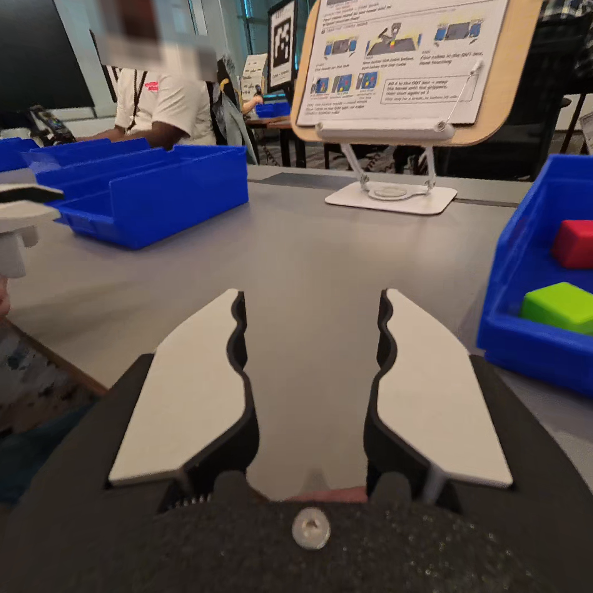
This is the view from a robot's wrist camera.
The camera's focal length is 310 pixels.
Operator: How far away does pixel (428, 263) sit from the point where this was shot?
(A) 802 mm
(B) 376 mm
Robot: B
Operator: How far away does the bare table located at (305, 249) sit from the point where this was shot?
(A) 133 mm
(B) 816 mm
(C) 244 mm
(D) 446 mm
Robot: D
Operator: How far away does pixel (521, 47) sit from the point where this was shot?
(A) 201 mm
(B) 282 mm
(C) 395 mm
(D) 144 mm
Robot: C
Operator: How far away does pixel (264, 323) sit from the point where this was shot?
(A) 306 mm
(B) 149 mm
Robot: A
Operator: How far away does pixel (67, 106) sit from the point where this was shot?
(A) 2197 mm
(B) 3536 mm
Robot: B
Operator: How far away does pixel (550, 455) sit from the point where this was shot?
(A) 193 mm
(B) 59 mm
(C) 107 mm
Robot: B
